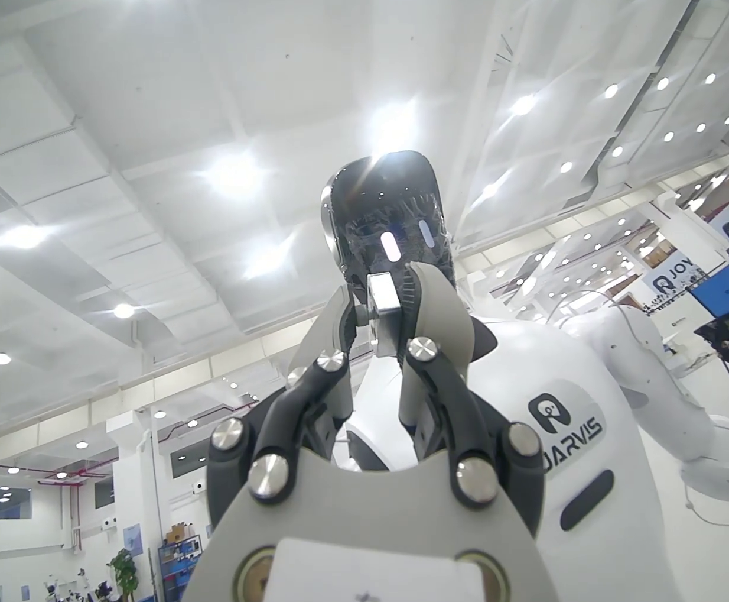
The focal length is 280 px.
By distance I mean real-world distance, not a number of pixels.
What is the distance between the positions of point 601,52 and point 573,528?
17.032 ft

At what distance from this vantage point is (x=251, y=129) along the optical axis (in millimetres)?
3059

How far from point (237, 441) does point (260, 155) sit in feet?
12.707

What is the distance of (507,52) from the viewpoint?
2.967 metres

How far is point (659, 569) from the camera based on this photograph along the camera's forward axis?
233 millimetres

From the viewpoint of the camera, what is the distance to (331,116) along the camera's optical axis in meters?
3.134

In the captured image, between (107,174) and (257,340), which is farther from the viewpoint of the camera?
(257,340)

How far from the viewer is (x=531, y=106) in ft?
11.436

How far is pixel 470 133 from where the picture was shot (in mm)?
3653

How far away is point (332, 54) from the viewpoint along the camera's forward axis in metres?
2.663

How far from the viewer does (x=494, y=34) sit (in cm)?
277.2

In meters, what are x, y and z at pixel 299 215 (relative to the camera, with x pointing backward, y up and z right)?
(-4.037, 1.239, -0.882)

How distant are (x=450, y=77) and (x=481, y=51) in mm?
406

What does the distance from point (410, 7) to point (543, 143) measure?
278.7 cm

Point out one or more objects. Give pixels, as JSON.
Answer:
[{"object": "small silver metal block", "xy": [386, 314]}]

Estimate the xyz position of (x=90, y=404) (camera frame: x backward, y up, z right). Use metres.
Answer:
(-4.850, -1.850, -4.868)

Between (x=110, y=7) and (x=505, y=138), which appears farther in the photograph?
(x=505, y=138)

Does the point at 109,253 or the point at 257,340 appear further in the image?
the point at 257,340
